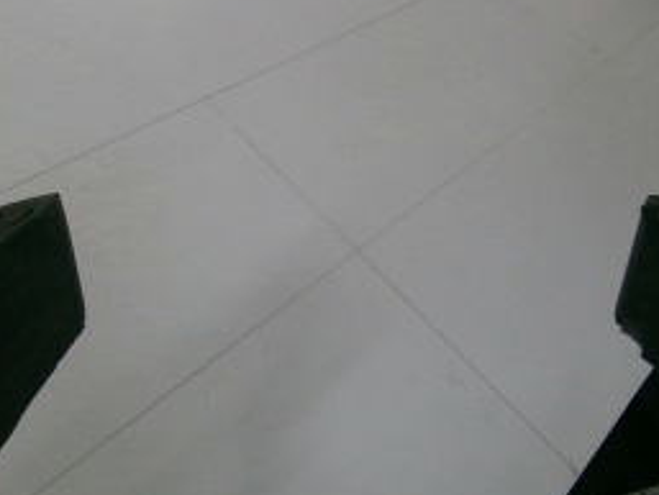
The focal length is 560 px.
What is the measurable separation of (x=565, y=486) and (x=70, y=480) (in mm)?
154

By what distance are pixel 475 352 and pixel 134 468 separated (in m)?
0.121

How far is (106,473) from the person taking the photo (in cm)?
15.1

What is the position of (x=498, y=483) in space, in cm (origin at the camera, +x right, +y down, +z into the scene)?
(5.4, 7.6, 17.8)

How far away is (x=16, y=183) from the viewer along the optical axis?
0.192 m

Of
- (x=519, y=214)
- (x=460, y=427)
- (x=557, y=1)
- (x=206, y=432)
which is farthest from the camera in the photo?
(x=557, y=1)

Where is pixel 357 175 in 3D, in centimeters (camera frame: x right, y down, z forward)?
(1.1, -3.0, 23.3)

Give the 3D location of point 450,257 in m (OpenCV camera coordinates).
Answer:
(0.047, 0.004, 0.222)

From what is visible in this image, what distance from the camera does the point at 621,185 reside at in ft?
0.886

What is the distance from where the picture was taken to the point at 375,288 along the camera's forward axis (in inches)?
8.11

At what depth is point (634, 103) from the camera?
30.8 cm

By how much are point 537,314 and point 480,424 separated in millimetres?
54

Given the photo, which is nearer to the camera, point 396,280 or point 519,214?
point 396,280

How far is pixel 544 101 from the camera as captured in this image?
29.0 centimetres

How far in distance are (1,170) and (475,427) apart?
0.614 ft

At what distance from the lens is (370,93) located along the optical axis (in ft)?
0.858

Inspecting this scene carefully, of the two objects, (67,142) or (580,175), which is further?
(580,175)

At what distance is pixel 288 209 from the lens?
0.215 meters

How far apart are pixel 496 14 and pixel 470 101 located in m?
0.079

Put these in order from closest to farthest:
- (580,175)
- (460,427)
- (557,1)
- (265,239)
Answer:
(460,427), (265,239), (580,175), (557,1)

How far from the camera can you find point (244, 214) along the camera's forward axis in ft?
0.687

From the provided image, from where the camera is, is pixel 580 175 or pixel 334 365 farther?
pixel 580 175

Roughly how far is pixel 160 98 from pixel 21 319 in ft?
0.564
